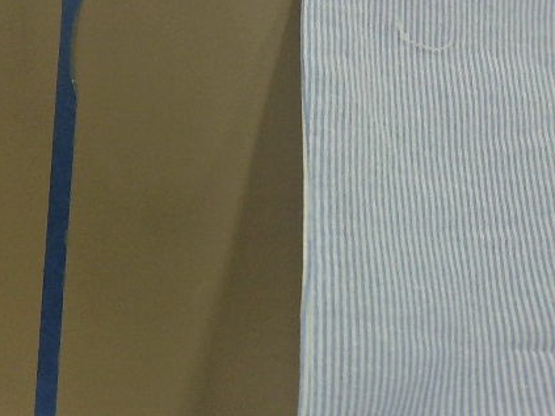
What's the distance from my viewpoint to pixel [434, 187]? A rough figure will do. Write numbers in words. Two hundred fifty-eight millimetres
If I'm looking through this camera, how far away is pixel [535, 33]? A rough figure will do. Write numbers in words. Two hundred fifty-six millimetres
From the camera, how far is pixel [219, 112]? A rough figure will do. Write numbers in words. Two hundred sixty-four millimetres
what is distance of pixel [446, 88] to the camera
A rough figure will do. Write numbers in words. Two hundred fifty-eight millimetres
